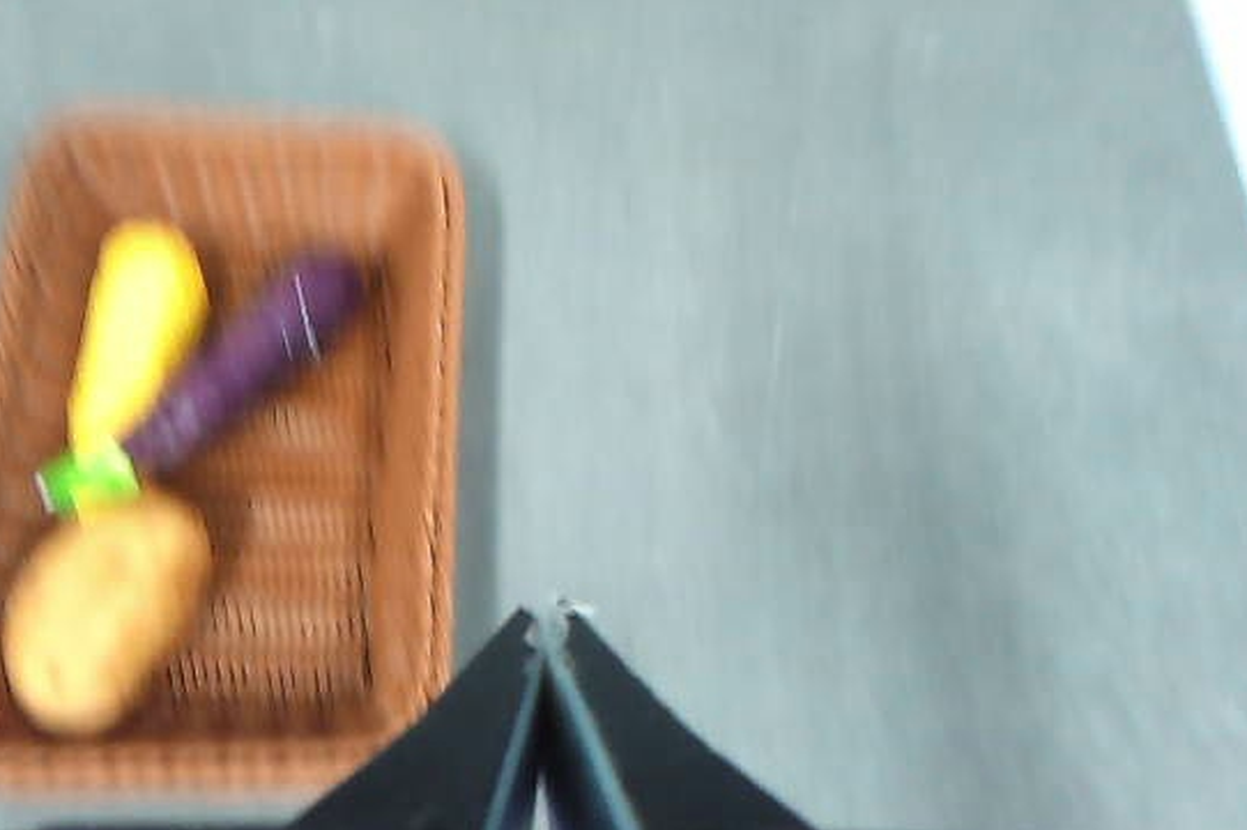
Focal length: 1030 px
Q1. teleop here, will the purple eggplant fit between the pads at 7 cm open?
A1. Yes

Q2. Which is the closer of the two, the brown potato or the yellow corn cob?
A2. The brown potato

